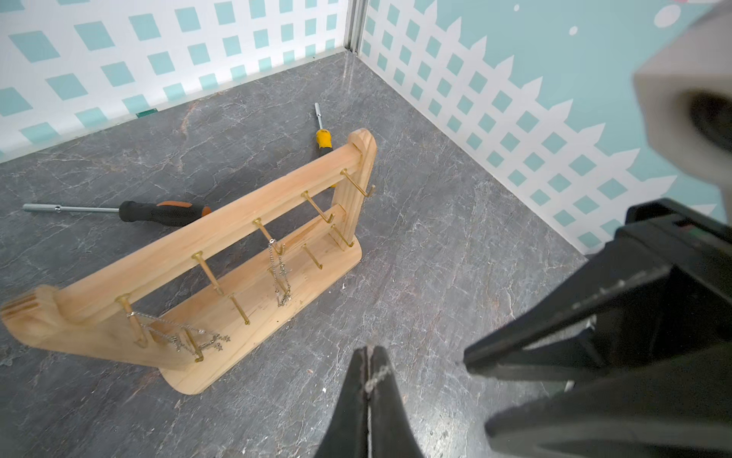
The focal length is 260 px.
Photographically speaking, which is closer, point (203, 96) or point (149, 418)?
point (149, 418)

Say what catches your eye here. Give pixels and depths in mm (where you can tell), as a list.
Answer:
- free peg [313,203]
- black-and-orange nut driver [162,212]: 314 mm
- thin silver necklace [375,382]
- yellow-handled nut driver [324,138]: 445 mm
- end chain [177,333]
- grey table [436,257]: 407 mm

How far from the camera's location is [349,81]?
0.575m

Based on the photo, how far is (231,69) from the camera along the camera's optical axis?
0.505 m

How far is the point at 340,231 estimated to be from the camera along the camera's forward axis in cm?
32.5

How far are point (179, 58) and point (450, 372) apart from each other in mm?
619

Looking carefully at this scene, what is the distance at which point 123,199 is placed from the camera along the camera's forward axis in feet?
1.110

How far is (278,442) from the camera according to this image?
0.850 feet

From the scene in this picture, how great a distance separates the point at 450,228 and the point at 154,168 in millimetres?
463

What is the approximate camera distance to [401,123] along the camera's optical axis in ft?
1.785

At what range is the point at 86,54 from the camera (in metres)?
0.348

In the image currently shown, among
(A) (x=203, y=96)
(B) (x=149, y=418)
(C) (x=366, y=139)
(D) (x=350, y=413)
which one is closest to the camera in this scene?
(D) (x=350, y=413)

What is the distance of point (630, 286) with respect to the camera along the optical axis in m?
0.089

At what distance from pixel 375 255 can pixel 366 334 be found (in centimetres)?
10.4

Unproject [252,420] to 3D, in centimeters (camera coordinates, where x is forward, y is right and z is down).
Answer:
(26.2, -12.0, 19.1)

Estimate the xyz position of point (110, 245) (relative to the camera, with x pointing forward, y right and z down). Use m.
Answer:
(0.308, -0.313, 0.027)

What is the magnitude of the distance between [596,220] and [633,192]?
76 mm
